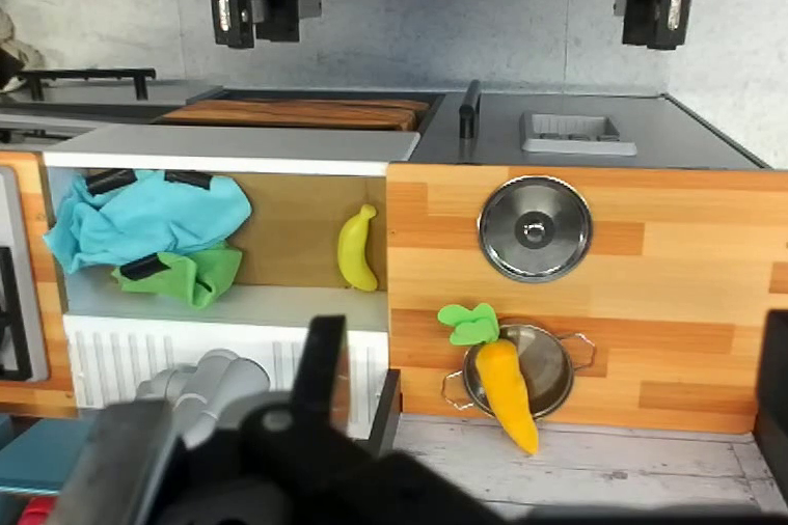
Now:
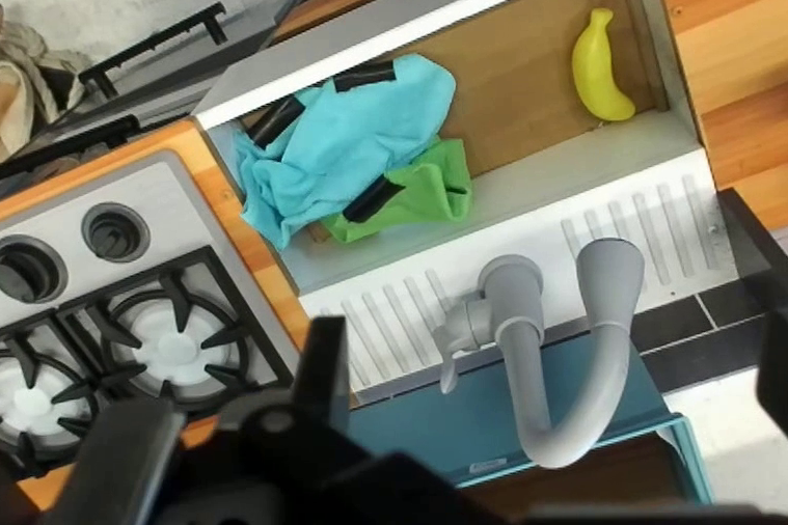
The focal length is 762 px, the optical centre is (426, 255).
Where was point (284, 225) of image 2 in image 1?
[77, 257]
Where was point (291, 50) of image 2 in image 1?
[149, 135]
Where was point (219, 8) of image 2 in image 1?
[150, 73]
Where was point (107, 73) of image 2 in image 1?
[42, 80]
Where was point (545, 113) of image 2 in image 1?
[315, 261]
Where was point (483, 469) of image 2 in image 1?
hidden
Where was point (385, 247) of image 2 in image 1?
[151, 306]
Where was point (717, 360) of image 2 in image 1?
hidden
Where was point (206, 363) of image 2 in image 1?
out of view
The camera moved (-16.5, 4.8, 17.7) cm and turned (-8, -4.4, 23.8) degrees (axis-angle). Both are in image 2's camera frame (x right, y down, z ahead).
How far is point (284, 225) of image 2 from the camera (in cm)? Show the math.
Same point in image 1: (77, 257)
Lens distortion: small
Corrected for the turn = (77, 257) rotated by (8, 4.4, -23.8) degrees = (153, 279)
Disparity in x = 153 - 284 = -131 px
Pixels from centre = 153 - 426 = -273 px
Depth = (focal length × move right - pixels from centre × move ahead) / disparity = (762 × (-16.5) - (-273) × 17.7) / (-131) = (-12573 - (-4832.1)) / (-131) = -7740.9 / (-131) = 59.1 cm
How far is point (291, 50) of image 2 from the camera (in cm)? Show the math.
Same point in image 1: (149, 135)
Lens distortion: small
Corrected for the turn = (149, 135) rotated by (8, 4.4, -23.8) degrees = (161, 142)
Disparity in x = 161 - 291 = -130 px
Pixels from centre = 161 - 426 = -265 px
Depth = (focal length × move right - pixels from centre × move ahead) / disparity = (762 × (-16.5) - (-265) × 17.7) / (-130) = (-12573 - (-4690.5)) / (-130) = -7882.5 / (-130) = 60.6 cm
